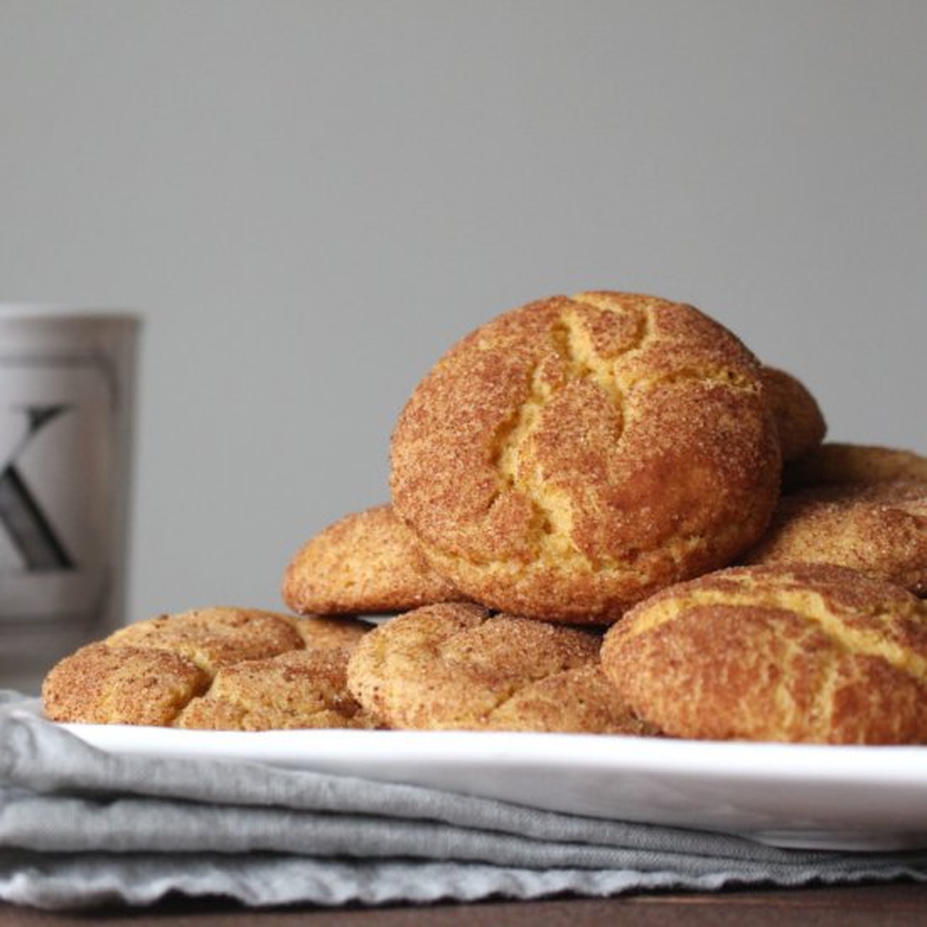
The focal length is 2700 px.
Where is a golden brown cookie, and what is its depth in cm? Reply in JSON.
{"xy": [587, 455], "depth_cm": 50.8}
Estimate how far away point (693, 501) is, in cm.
50.6
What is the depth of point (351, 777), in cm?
46.0
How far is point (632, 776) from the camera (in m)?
0.44
